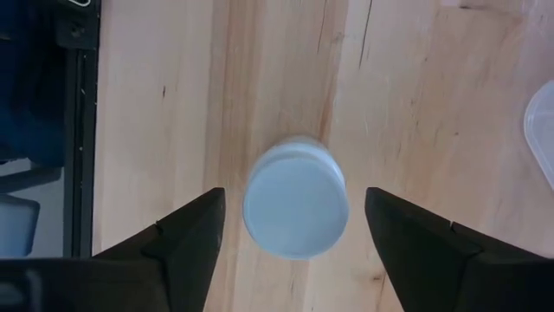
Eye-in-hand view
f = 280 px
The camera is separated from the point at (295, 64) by 16 cm.
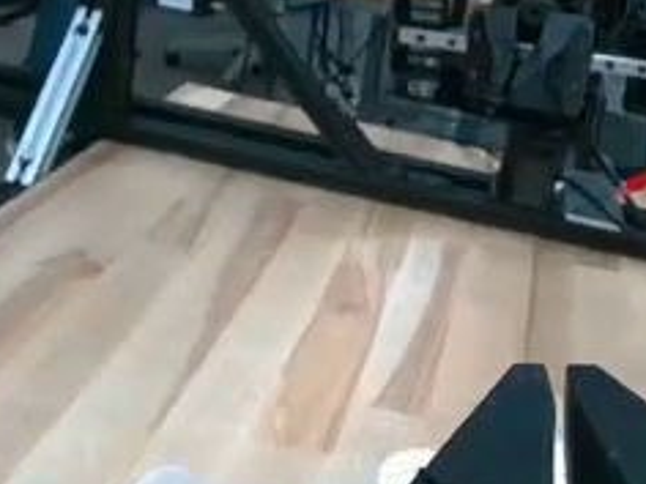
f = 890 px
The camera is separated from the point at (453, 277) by 66 cm.
